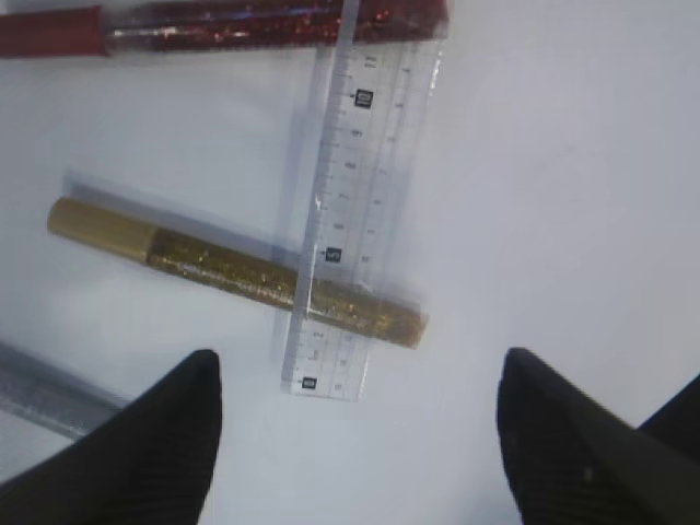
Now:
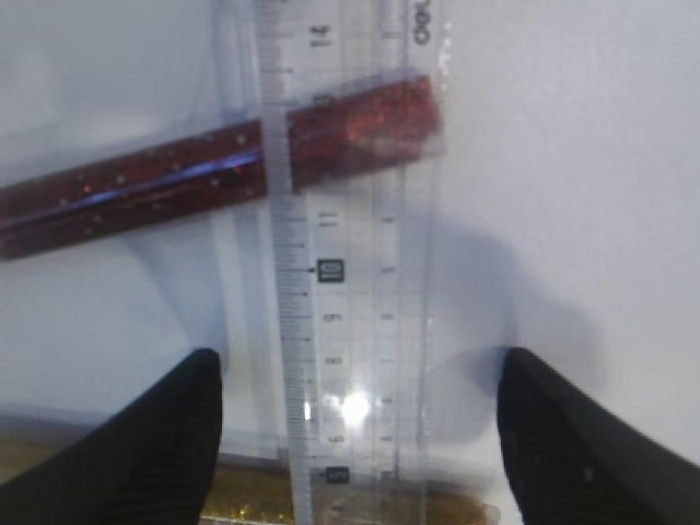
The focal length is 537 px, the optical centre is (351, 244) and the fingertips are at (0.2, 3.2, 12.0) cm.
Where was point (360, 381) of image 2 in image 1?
[364, 185]
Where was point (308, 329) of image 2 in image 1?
[340, 138]
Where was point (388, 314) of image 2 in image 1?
[392, 137]
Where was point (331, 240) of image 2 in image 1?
[369, 77]
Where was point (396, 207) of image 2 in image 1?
[413, 63]
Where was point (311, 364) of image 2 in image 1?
[335, 165]
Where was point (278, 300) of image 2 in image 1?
[323, 115]
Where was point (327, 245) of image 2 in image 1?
[365, 80]
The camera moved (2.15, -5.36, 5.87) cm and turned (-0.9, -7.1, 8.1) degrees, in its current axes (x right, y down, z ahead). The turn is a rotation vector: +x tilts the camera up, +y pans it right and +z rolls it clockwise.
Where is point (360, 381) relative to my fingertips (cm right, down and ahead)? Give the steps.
In image 1: (364, 185)
Lens distortion: small
With the camera's turn undone = (364, 185) rotated by (0.9, 7.1, -8.1) degrees = (422, 170)
Shift in y = 170 - 381 = -211 px
Pixels from centre = 170 - 244 = -74 px
Depth = (focal length × move down - pixels from centre × move ahead) / shift = (537 × (-5.36) - (-74) × 5.87) / (-211) = (-2878.32 - (-434.38)) / (-211) = -2443.94 / (-211) = 11.6 cm
Right of the camera = (x - centre x) × depth / focal length = (360 - 351) × 11.6 / 537 = 0.2 cm
Down from the camera = (y - centre y) × depth / focal length = (381 - 244) × 11.6 / 537 = 3.0 cm
From the fingertips = (right, down, depth) - fingertips = (0.2, 3.0, 11.6) - (0.2, 3.2, 12.0) = (0.0, -0.2, -0.4) cm
Would closing now pinch that exact spot? yes
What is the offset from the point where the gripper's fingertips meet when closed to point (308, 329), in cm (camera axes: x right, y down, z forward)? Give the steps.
In image 1: (340, 138)
Lens distortion: small
With the camera's turn undone = (340, 138) rotated by (0.9, 7.1, -8.1) degrees = (391, 127)
Shift in y = 127 - 329 = -202 px
Pixels from centre = 127 - 244 = -117 px
Depth = (focal length × move down - pixels from centre × move ahead) / shift = (537 × (-5.36) - (-117) × 5.87) / (-202) = (-2878.32 - (-686.79)) / (-202) = -2191.53 / (-202) = 10.8 cm
Right of the camera = (x - centre x) × depth / focal length = (308 - 351) × 10.8 / 537 = -0.9 cm
Down from the camera = (y - centre y) × depth / focal length = (329 - 244) × 10.8 / 537 = 1.7 cm
From the fingertips = (right, down, depth) - fingertips = (-0.9, 1.7, 10.8) - (0.2, 3.2, 12.0) = (-1.1, -1.5, -1.2) cm
Would closing now pinch that exact spot? no
